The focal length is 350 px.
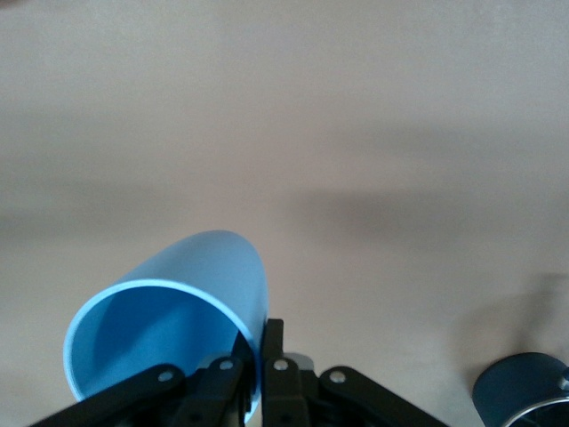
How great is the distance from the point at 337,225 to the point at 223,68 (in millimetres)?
232

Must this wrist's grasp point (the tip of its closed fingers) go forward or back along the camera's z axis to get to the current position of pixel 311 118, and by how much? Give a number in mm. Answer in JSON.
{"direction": "forward", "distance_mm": 230}

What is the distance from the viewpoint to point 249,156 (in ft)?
1.353

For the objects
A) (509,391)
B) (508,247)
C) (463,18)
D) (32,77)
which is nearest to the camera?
(463,18)

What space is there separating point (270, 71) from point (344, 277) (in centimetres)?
28.4

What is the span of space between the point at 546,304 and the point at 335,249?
0.328 metres

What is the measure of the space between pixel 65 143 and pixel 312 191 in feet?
0.992

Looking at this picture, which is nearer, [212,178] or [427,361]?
[212,178]

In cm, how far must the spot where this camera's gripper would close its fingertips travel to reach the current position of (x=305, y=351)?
40.9

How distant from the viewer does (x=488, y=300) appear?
0.497 m

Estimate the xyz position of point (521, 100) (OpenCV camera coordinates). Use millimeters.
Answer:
(265, -128, 384)

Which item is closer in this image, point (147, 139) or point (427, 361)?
point (147, 139)

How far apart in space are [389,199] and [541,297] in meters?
0.284

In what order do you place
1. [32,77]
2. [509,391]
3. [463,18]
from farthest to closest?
[509,391] > [32,77] > [463,18]

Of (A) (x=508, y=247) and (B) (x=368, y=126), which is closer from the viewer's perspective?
(B) (x=368, y=126)

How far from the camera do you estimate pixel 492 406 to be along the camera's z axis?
0.506 metres

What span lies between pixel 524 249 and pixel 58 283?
652 mm

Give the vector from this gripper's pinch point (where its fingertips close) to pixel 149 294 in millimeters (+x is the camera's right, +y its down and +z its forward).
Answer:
(-67, -15, 30)

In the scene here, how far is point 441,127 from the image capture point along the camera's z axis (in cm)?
39.7

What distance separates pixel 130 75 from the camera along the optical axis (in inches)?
14.79

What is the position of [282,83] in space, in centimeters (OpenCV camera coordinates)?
(-0.5, -14.5, 37.8)

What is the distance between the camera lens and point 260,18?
35.3cm

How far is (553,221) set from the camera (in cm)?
44.5

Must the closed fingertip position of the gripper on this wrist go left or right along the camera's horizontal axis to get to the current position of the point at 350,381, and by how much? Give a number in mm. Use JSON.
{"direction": "right", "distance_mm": 31}

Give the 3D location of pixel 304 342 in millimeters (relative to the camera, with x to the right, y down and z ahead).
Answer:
(27, 197, 532)

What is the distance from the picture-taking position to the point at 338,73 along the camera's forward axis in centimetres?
37.4

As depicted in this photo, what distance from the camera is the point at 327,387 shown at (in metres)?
0.106
